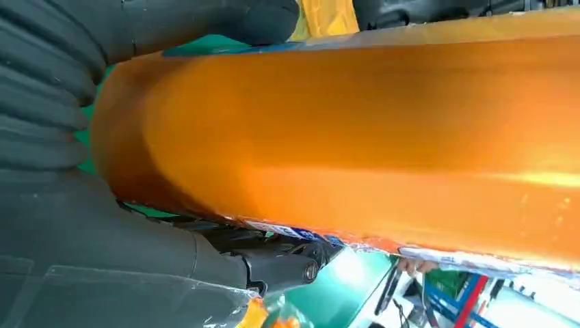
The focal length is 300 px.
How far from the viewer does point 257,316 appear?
0.347m
